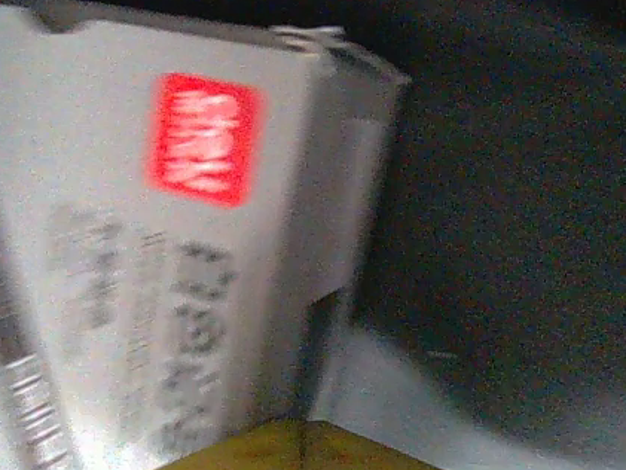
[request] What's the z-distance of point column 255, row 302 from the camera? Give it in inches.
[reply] Around 3.3 inches
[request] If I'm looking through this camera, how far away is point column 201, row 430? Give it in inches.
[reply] Around 3.5 inches
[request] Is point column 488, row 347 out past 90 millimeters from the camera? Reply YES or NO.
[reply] YES
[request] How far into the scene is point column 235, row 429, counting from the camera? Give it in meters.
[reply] Around 0.087 meters
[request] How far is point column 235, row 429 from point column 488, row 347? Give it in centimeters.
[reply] Around 6.4 centimeters
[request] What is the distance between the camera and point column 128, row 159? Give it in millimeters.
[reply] Around 89 millimeters
